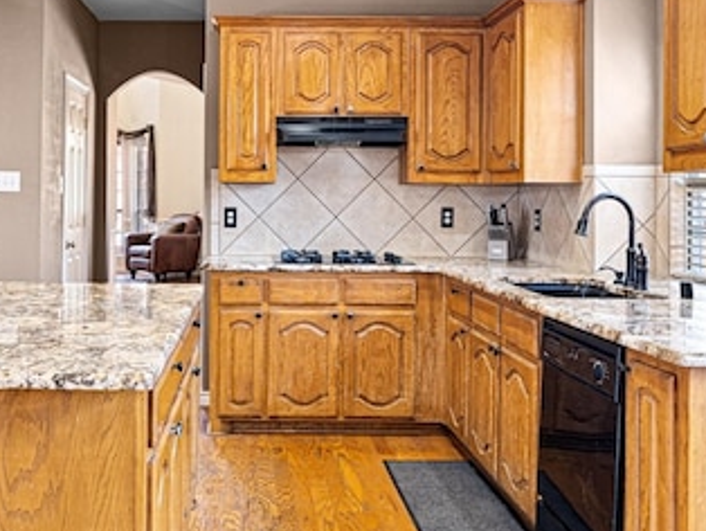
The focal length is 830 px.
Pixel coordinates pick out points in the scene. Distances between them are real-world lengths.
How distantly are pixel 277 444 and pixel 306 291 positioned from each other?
0.76 meters

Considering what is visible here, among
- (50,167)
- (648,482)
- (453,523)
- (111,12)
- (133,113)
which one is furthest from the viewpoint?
(133,113)

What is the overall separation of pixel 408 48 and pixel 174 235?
568 cm

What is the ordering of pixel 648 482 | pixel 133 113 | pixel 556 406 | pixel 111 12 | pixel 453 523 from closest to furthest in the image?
pixel 648 482, pixel 556 406, pixel 453 523, pixel 111 12, pixel 133 113

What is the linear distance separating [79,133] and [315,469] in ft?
11.0

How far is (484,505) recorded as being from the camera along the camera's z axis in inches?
138

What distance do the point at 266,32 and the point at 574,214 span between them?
184 cm

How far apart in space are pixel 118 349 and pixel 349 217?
3106mm

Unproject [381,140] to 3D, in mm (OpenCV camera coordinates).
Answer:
(144, -682, 4521)

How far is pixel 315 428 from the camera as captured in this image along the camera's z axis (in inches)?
173

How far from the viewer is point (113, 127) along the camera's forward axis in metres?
7.03

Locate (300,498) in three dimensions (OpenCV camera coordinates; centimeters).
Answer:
(-22, 93, 345)

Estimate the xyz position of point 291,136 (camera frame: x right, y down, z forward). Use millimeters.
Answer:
(-340, -704, 4468)

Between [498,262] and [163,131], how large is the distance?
852 cm

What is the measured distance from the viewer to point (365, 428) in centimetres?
441

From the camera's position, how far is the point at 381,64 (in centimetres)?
449

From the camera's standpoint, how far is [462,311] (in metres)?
3.97

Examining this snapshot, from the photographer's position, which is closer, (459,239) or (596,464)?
(596,464)

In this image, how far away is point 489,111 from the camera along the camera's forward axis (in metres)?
4.53

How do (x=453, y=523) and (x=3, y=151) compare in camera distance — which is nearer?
(x=453, y=523)

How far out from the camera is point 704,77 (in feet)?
8.05

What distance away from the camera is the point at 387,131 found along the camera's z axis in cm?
451

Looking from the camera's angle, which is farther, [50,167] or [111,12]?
[111,12]
